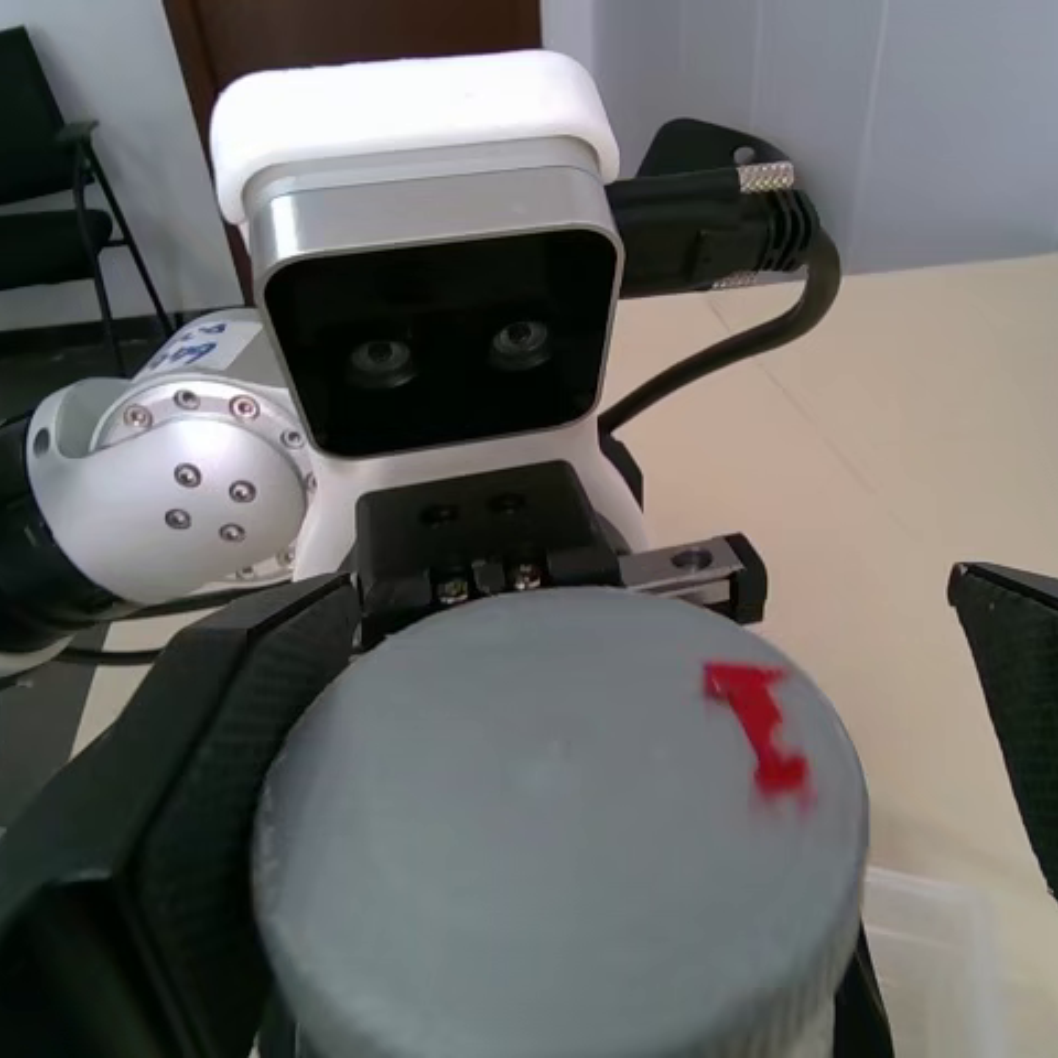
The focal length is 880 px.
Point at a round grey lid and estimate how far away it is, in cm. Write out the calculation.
Location: (565, 825)
Opposite edges: (258, 823), (865, 823)
Span in pixels = 865 - 258 = 607 px
Actual span ~ 4.7 cm
Depth = focal length * actual span / span in pixels = 880 * 4.7 / 607 = 6.8 cm
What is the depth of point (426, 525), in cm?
13.2
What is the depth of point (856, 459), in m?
0.498
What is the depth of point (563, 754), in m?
0.070
